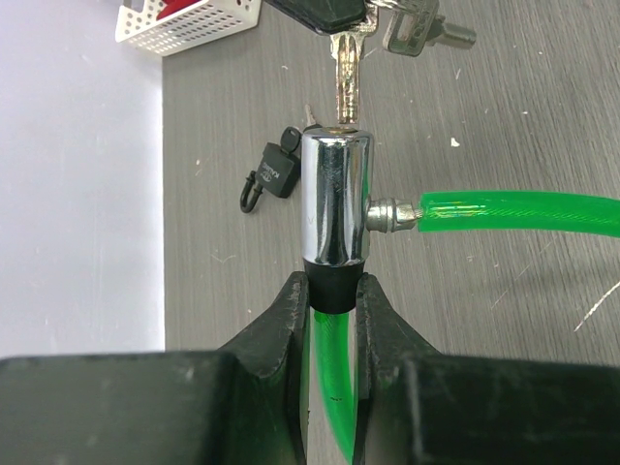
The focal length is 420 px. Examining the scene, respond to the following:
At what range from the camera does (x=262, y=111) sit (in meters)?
0.568

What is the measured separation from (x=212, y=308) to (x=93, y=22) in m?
0.539

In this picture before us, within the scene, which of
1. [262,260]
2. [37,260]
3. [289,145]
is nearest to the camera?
[289,145]

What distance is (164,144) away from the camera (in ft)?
2.426

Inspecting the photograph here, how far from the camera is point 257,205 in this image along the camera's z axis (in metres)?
0.550

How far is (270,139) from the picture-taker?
548mm

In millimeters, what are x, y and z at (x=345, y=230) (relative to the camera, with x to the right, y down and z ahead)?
(11, -1, 124)

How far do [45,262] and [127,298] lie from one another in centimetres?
12.4

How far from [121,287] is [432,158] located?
514 millimetres

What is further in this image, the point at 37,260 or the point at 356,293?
the point at 37,260

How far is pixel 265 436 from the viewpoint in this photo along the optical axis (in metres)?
0.056

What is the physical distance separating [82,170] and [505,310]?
62.7 centimetres

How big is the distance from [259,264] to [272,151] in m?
0.143

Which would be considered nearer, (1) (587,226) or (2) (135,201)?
(1) (587,226)

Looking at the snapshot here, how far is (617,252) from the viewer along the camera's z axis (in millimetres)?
277

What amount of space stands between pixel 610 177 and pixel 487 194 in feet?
0.746

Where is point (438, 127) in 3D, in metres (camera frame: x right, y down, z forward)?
(0.120, -0.098, 0.385)

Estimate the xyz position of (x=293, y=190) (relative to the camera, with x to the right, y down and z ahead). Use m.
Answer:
(-0.020, -0.051, 0.507)

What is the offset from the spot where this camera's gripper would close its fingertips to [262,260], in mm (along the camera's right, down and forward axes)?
(-66, 16, 383)

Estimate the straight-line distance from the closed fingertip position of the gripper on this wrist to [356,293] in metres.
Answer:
0.022

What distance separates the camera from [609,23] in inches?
11.68

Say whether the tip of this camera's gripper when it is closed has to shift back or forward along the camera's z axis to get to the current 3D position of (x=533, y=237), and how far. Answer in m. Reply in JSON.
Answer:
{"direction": "forward", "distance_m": 0.167}

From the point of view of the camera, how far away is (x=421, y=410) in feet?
0.115

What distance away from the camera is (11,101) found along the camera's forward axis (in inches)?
24.23

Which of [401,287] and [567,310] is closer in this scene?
[567,310]

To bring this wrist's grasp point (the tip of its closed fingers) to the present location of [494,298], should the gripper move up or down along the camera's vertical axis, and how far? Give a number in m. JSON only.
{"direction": "down", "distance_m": 0.035}

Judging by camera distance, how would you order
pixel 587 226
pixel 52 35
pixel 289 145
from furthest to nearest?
pixel 52 35, pixel 289 145, pixel 587 226
